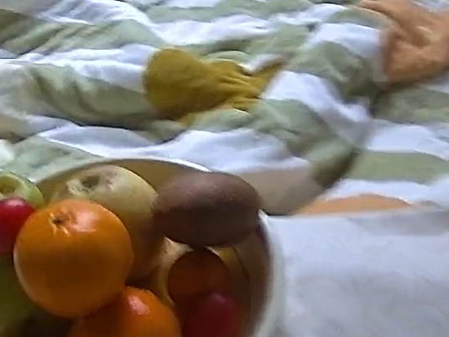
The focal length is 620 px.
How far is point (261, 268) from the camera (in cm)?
32.6
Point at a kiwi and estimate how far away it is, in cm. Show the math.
Location: (197, 207)
Endpoints: (153, 209), (259, 209)
Size in the image = 259 - 153 = 106 px
Physical size ≈ 5.4 cm
Distance from the camera = focal length × physical size / size in the image = 620 × 5.4 / 106 = 31.6 cm
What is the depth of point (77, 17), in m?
0.865
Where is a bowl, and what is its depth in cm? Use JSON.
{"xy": [256, 252], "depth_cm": 33.3}
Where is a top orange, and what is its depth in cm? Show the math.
Location: (72, 249)
Endpoints: (47, 205), (98, 307)
Size in the image = √((98 - 47)² + (307 - 205)²) = 114 px
Physical size ≈ 5.2 cm
Distance from the camera = focal length × physical size / size in the image = 620 × 5.2 / 114 = 28.3 cm
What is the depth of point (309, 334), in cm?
32.7
